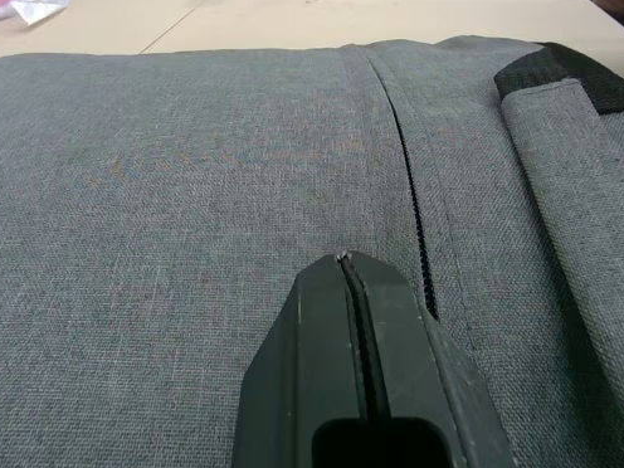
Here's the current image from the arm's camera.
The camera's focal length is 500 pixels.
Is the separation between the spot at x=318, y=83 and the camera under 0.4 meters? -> yes
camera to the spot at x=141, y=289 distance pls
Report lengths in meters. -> approx. 0.104 meters
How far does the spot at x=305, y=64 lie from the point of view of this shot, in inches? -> approx. 7.9 inches
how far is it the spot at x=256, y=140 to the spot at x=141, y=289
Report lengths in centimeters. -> approx. 6.2 centimeters
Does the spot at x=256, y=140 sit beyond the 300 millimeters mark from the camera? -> no
